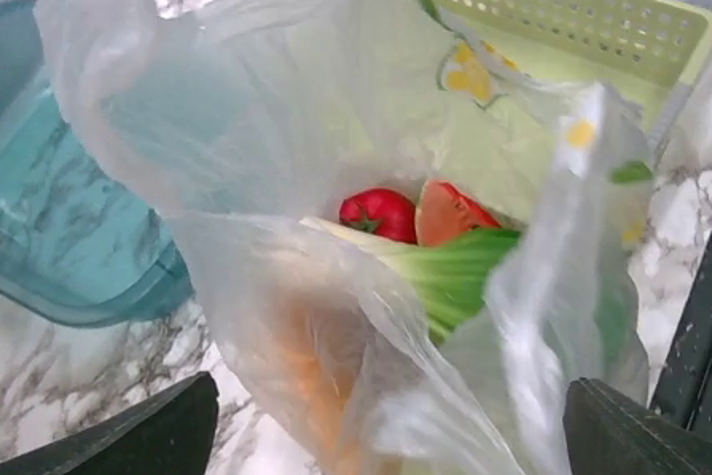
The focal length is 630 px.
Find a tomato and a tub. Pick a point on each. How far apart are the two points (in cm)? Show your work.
Tomato: pixel (379, 214), depth ≈ 44.2 cm
Tub: pixel (18, 196), depth ≈ 62.2 cm
Difference in the image plane ≈ 37.9 cm
Depth difference = 62.2 - 44.2 = 18.0 cm
Distance = sqrt(difference in the image plane^2 + depth difference^2) = sqrt(37.9^2 + 18.0^2) = 42.0 cm
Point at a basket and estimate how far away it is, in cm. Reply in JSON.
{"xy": [575, 5], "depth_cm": 50.3}
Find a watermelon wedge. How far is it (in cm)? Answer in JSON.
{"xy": [456, 212], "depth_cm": 42.5}
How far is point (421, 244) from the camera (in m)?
0.438
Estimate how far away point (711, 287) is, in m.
0.469
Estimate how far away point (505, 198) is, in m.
0.415
